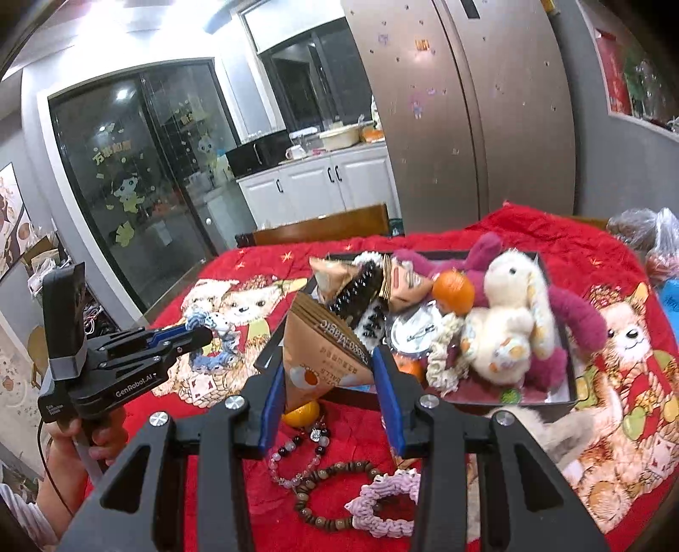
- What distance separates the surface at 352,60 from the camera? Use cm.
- 141.9 cm
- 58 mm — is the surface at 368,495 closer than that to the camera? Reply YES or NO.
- NO
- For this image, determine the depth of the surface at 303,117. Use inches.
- 74.8 in
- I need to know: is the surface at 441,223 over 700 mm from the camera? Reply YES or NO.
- YES
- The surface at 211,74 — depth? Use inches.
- 63.9 in
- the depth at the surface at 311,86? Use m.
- 1.694 m
